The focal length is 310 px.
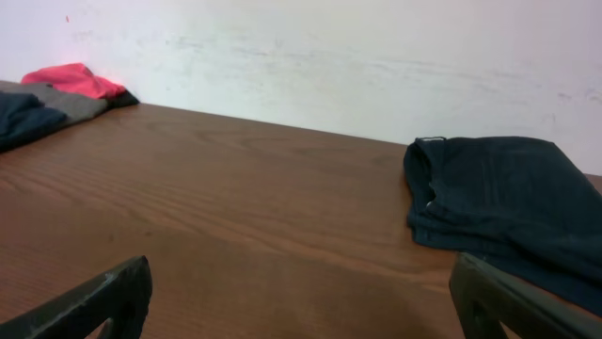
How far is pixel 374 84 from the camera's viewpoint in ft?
1.841

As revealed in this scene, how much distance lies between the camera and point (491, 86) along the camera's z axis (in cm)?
51.6

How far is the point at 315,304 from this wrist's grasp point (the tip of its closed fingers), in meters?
0.208

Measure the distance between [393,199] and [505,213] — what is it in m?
0.135

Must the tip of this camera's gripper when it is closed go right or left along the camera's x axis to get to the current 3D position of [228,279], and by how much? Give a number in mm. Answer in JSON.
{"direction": "left", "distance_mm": 69}

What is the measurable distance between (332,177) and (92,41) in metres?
0.611

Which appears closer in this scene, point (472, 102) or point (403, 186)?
point (403, 186)

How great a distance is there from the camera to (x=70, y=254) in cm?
31.1

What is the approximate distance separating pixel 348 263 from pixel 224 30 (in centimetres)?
48.6

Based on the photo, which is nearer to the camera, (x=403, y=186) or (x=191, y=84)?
(x=403, y=186)

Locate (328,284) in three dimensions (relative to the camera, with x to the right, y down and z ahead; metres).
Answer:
(0.030, 0.116, 0.302)

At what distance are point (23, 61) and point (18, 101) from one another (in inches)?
11.30

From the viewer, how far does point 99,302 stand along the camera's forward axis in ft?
0.243

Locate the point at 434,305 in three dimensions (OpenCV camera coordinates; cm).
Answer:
(12.9, 13.1, 28.8)

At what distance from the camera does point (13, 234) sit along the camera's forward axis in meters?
0.331

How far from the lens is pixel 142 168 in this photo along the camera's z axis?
1.529 ft

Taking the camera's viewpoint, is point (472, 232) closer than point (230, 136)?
Yes

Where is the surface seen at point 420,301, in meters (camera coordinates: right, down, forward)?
(0.118, 0.128, 0.291)

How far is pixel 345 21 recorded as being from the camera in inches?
20.64

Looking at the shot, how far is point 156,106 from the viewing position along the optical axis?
0.692m

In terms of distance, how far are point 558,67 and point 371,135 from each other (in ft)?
1.025

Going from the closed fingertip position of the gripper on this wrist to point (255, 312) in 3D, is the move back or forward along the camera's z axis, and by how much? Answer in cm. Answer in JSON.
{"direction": "forward", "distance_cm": 17.6}

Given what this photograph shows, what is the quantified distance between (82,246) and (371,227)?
32.6cm

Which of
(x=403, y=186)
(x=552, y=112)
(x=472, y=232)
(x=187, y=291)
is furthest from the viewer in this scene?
(x=552, y=112)

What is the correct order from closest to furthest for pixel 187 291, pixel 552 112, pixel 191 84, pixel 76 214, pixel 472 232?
pixel 187 291, pixel 472 232, pixel 76 214, pixel 552 112, pixel 191 84

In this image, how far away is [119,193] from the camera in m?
0.406

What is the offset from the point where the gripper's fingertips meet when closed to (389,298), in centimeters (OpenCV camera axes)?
(8.8, 9.1, 19.7)
